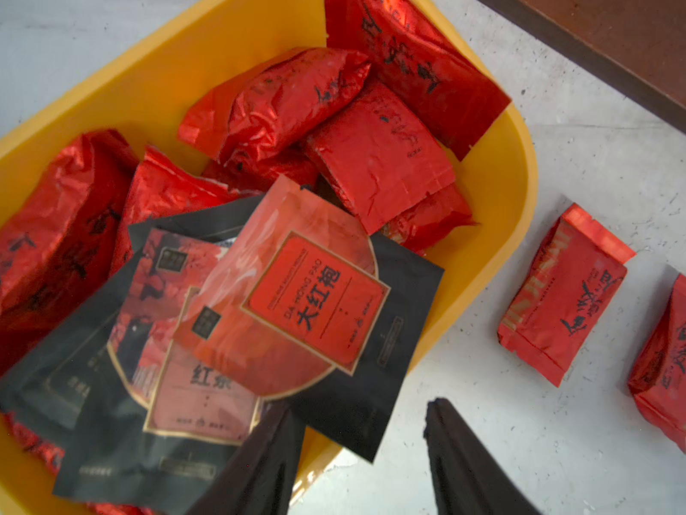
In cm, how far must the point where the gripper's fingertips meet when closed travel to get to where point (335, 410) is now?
1.6

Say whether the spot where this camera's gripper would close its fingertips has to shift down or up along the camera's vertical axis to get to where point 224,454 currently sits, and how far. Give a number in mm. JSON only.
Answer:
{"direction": "down", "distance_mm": 20}

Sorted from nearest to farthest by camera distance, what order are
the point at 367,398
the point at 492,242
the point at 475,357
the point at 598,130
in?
the point at 367,398
the point at 492,242
the point at 475,357
the point at 598,130

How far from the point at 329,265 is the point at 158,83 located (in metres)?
0.103

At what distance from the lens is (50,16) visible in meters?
0.178

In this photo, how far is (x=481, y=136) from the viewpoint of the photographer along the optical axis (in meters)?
0.148

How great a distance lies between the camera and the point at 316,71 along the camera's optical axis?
12.9 cm

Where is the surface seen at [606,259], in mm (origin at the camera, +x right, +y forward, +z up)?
(181, 188, -1)

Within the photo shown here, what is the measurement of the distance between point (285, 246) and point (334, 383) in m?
0.054

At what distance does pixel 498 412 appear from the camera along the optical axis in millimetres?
190

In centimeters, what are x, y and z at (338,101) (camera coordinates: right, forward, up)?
(-0.2, 13.7, 6.9)

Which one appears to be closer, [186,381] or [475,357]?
[186,381]

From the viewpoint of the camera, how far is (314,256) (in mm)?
124

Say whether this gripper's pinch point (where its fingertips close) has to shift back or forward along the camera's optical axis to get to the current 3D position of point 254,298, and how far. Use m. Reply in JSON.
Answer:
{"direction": "forward", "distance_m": 0.021}

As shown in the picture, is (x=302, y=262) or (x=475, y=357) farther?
(x=475, y=357)

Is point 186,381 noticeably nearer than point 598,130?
Yes

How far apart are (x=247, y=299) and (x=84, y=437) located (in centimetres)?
6.8

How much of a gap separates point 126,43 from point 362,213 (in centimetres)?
18.1

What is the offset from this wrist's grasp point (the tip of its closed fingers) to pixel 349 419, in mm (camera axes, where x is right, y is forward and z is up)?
(-3, 13, -8)

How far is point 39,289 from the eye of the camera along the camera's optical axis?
4.56 inches

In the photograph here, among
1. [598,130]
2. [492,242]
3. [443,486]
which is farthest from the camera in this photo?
[598,130]

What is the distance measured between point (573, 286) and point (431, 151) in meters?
0.137

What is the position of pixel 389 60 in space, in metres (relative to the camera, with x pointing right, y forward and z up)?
(0.024, 0.146, 0.095)

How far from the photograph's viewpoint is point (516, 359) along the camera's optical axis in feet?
0.636

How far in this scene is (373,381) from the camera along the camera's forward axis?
0.114 m

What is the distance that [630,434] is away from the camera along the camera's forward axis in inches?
7.84

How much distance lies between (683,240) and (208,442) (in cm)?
34.6
